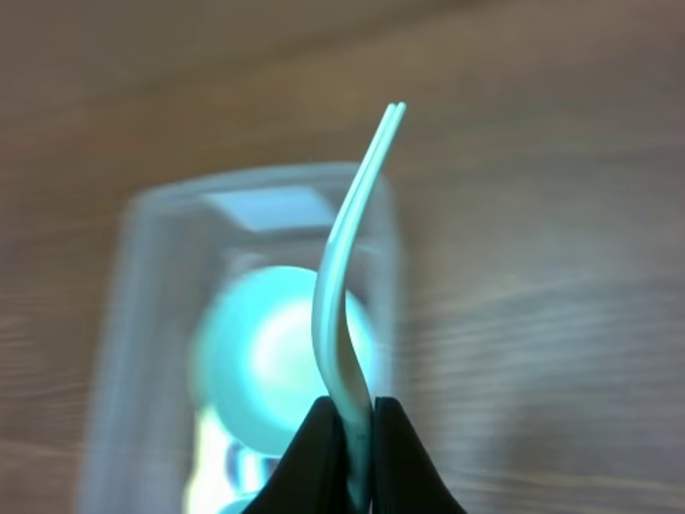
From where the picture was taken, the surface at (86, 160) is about 52.9 centimetres away.
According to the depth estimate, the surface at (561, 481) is 28.1 centimetres from the camera.
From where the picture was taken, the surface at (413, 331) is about 33.9 centimetres away.
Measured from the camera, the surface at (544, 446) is 28.9 centimetres away.
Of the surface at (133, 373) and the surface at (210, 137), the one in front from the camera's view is the surface at (133, 373).
